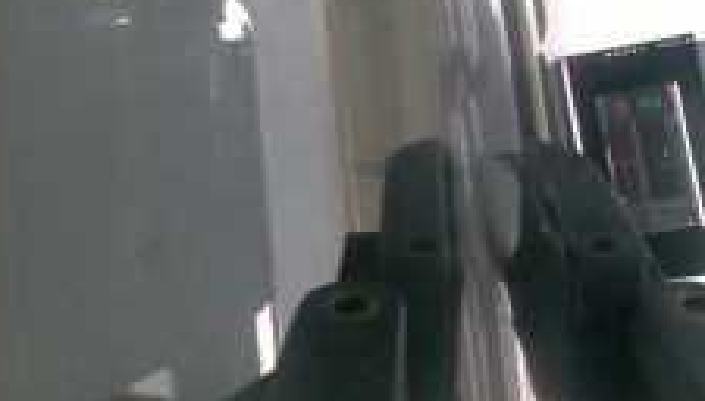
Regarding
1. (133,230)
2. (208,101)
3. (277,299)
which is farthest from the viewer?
(277,299)

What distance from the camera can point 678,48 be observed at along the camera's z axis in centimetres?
160.9

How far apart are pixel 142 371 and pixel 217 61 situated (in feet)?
0.415

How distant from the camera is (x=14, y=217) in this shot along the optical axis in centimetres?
17.7

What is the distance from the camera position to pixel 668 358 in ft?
0.204

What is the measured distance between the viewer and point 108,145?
0.212 metres

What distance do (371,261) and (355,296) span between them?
0.033 ft

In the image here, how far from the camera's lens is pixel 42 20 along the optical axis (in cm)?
19.3

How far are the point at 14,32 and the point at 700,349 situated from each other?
180mm

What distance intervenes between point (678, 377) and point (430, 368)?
27 millimetres

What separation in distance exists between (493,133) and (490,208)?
1.1 cm

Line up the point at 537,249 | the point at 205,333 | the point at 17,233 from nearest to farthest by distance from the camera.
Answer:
the point at 537,249, the point at 17,233, the point at 205,333

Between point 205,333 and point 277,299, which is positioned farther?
point 277,299

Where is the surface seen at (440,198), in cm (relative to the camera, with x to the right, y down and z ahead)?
(1.1, 0.0, 8.7)

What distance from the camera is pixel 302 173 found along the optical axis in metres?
0.341

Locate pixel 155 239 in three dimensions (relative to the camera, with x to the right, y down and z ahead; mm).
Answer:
(-62, 12, 227)

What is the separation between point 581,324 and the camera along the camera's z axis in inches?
2.94

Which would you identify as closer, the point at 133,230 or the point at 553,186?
the point at 553,186

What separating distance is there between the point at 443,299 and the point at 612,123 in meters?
1.736

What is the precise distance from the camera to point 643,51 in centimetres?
163.8

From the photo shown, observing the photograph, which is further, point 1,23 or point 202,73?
point 202,73

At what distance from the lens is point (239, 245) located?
0.906ft

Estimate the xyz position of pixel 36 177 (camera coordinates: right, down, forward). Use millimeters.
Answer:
(-81, -7, 185)
